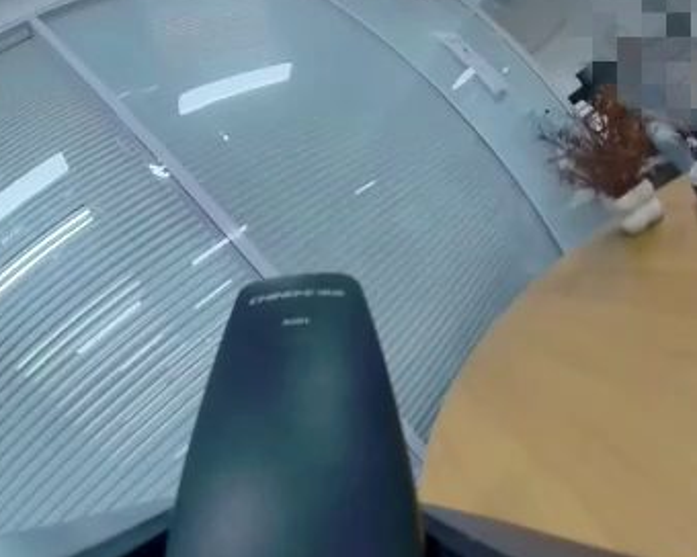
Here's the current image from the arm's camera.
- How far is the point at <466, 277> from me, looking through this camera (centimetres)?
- 90.6 cm
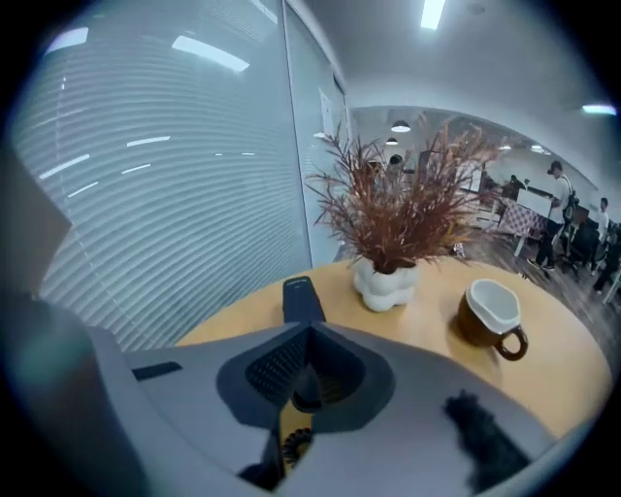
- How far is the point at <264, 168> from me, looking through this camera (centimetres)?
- 57.7 cm
